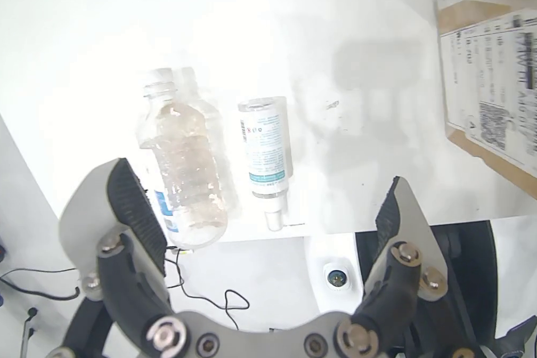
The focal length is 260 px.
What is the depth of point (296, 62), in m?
0.237
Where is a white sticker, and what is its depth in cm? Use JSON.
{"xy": [517, 75], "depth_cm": 12.4}
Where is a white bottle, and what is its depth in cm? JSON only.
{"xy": [261, 116], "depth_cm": 22.6}
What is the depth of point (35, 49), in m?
0.279
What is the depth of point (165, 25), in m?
0.245
